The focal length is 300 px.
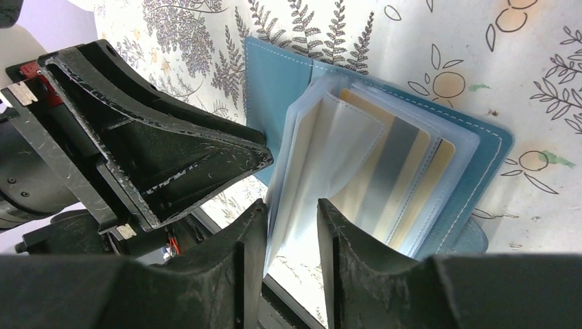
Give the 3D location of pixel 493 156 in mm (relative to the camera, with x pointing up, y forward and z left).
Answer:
(5, 118, -80)

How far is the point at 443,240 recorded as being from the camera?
13.7 cm

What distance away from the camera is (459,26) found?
0.115 m

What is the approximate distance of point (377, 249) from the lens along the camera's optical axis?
3.24 inches

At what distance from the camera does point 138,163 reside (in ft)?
0.541

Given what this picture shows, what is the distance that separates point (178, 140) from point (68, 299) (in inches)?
5.71

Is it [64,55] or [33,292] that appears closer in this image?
[33,292]

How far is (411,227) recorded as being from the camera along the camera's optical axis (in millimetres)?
143

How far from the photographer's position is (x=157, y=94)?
0.186m

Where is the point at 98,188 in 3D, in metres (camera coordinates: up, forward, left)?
(-0.011, 0.153, 0.101)

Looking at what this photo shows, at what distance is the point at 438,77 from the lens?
0.126 meters

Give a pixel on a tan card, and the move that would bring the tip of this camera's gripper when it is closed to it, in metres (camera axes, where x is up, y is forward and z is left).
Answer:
(432, 175), offset (0.015, -0.020, -0.061)

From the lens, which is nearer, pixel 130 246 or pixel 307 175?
pixel 307 175

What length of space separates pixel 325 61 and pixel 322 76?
1.2 cm

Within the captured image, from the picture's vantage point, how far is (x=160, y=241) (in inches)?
15.70

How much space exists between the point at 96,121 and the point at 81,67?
0.083 ft

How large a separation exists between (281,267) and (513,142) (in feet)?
0.638

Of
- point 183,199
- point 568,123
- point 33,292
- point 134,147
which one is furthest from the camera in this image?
point 183,199
